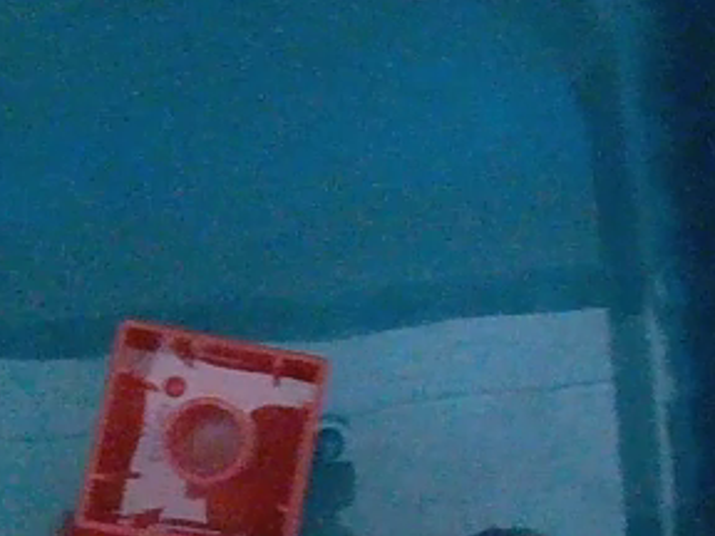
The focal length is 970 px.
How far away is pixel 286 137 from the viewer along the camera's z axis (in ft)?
0.595

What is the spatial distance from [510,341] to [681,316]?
3.3cm

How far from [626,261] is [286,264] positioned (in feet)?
0.209

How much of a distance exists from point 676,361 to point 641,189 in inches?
1.33

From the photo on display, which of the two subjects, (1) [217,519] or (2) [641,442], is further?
(2) [641,442]

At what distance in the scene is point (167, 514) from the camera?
0.151 metres

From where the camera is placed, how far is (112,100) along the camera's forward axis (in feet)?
0.587

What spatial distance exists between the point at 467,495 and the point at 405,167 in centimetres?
6.1

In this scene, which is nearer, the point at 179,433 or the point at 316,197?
the point at 179,433

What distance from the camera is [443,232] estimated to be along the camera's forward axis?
18.1 cm

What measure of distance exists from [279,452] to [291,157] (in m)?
0.056

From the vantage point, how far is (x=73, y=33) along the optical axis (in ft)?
0.590

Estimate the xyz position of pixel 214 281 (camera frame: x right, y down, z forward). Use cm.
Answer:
(-2.4, 0.3, 17.6)

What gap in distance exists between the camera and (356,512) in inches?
6.74

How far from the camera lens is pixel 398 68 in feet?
0.608

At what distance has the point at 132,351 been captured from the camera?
153 millimetres

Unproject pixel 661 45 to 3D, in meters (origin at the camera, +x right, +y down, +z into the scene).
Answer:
(0.058, -0.042, 0.183)

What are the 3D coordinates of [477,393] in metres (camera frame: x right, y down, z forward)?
(0.022, 0.023, 0.176)

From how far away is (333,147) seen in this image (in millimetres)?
182

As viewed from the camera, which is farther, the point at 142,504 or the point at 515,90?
the point at 515,90
